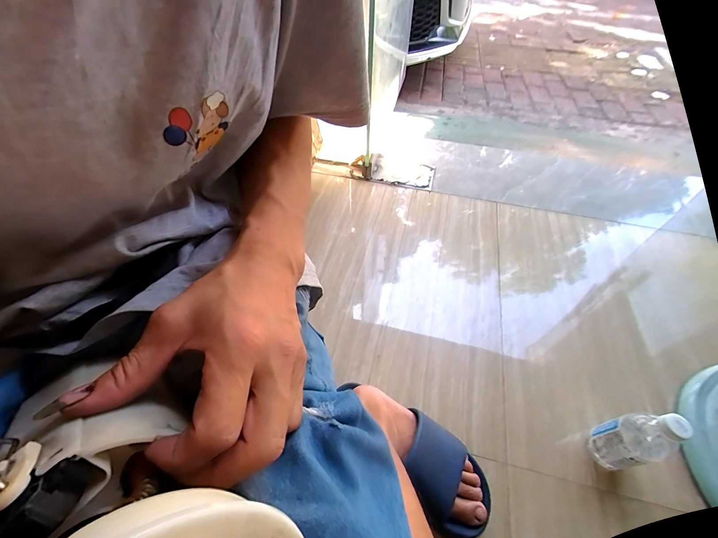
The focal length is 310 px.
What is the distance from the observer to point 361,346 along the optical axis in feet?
2.038

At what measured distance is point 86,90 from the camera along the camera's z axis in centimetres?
15.7

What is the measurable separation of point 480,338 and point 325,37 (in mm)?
569

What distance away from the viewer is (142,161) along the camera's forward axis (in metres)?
0.196

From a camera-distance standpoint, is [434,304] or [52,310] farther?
[434,304]

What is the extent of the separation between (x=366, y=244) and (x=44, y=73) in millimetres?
681

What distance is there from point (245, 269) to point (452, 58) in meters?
2.157

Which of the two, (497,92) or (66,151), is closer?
(66,151)

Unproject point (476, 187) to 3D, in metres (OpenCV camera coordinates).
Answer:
(0.369, -0.254, 0.979)

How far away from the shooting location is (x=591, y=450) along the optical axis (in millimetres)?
493

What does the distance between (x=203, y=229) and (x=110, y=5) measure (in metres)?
0.149

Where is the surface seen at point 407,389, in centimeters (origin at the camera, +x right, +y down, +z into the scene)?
(8.8, 21.8, 56.4)

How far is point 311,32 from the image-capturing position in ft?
0.773

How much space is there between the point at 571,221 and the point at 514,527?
2.334 ft

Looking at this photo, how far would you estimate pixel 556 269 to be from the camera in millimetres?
715

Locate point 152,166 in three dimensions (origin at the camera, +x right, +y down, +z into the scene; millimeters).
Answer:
(-133, -66, 202)

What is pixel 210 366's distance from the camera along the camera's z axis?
15.1 centimetres

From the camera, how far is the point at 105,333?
0.214 meters

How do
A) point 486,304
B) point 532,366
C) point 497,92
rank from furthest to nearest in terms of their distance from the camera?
point 497,92 > point 486,304 > point 532,366

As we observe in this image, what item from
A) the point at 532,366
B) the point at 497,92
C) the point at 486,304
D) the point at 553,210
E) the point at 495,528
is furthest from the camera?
the point at 497,92

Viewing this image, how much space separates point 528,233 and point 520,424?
0.490 meters

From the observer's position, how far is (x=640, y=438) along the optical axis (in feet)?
1.509
